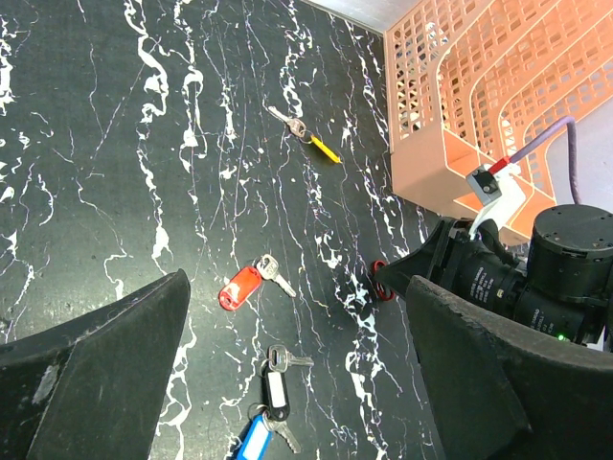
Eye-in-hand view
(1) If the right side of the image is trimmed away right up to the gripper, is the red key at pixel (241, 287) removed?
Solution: No.
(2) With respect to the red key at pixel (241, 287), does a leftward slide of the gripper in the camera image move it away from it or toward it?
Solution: Toward it.
